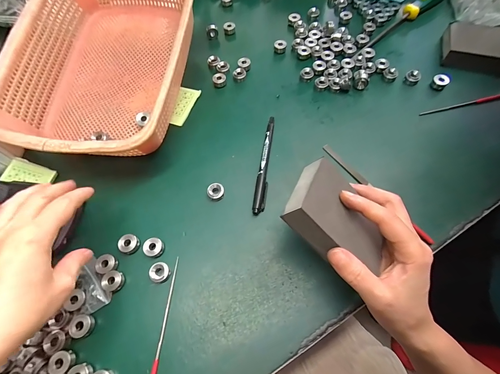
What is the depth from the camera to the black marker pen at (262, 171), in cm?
32.1
